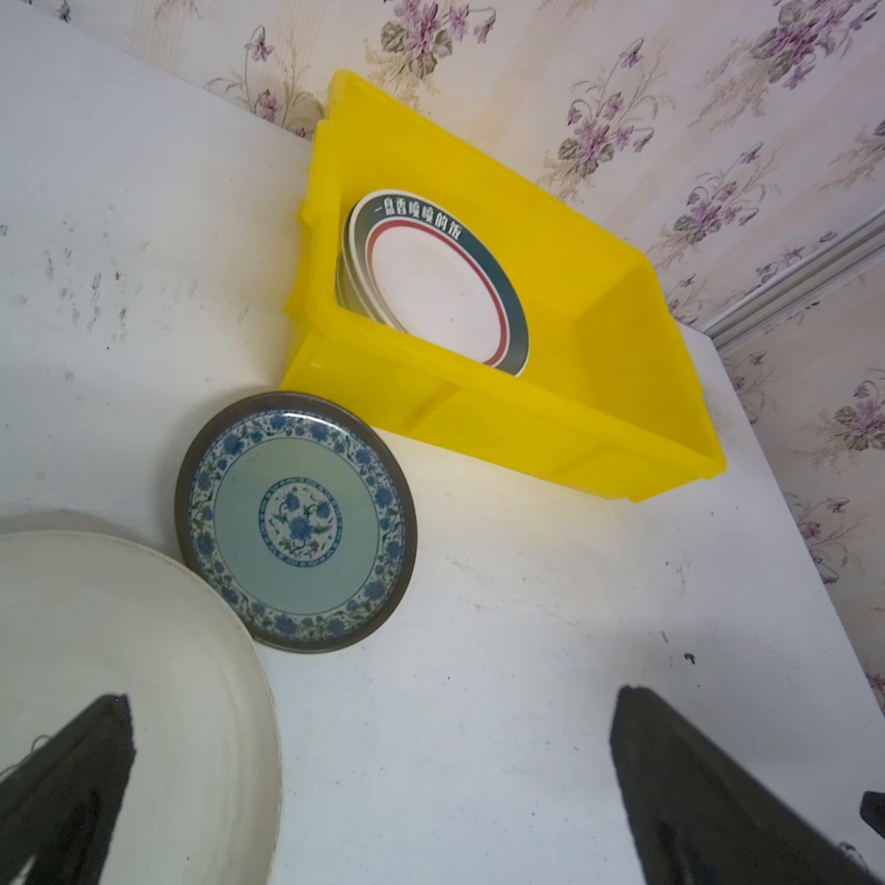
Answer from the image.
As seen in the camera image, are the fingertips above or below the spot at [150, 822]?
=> above
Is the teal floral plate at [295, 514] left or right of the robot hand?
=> left
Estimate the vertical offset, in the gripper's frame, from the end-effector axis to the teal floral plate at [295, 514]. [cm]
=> 8.9 cm down
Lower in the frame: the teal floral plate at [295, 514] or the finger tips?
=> the finger tips
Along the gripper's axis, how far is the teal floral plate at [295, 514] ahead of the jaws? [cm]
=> 19.3 cm
